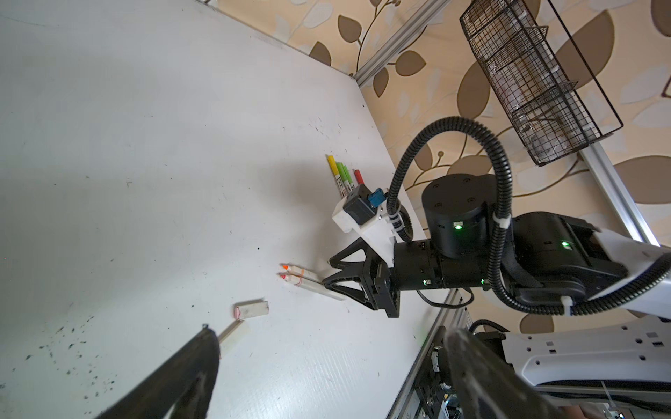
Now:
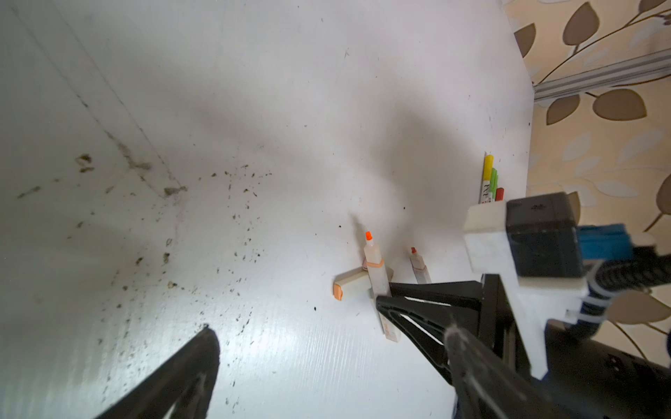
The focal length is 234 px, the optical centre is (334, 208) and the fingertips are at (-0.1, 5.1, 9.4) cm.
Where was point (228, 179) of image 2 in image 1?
[46, 350]
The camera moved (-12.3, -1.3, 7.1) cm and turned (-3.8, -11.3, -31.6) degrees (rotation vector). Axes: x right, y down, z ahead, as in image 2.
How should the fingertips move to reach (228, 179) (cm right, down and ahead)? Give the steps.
Same point in image 1: (46, 350)
Lens distortion: small
Without the rotation = (46, 350) rotated by (3.8, 11.3, 31.6) degrees = (123, 182)
Parallax in x = 123 − 228 = -105 px
Pixels from centre = 123 − 334 = -211 px
Depth = (focal length × move right − pixels from centre × move ahead) / parallax = (234 × (-12.3) − (-211) × 7.1) / (-105) = (-2878.2 − (-1498.1)) / (-105) = -1380.1 / (-105) = 13.1 cm
Right of the camera = (x − centre x) × depth / focal length = (228 − 334) × 13.1 / 234 = -5.9 cm
Down from the camera = (y − centre y) × depth / focal length = (179 − 208) × 13.1 / 234 = -1.6 cm
Offset = (right, down, depth) − fingertips = (-5.9, -1.6, 13.1) − (-0.1, 5.1, 9.4) = (-5.8, -6.7, 3.7) cm
Would closing now pinch that exact spot? no
